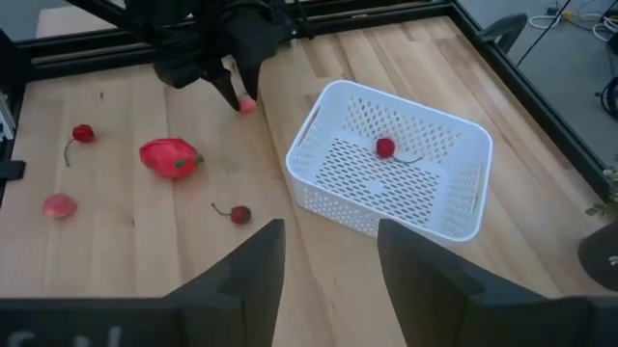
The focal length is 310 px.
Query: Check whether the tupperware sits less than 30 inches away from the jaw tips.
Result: Yep.
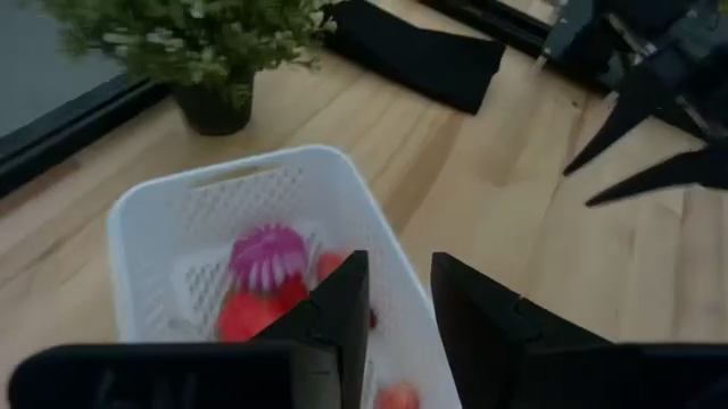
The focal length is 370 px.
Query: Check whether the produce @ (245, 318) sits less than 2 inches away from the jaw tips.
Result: Nope.
